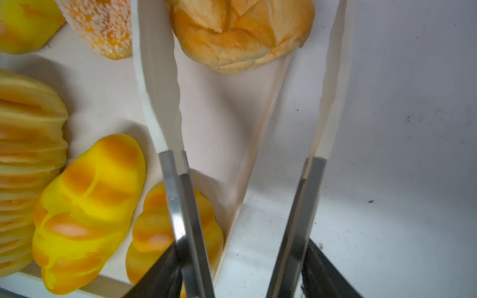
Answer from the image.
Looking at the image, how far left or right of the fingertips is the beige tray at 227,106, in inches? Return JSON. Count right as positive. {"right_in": -0.4}
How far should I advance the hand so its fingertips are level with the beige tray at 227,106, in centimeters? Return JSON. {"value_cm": 7.4}
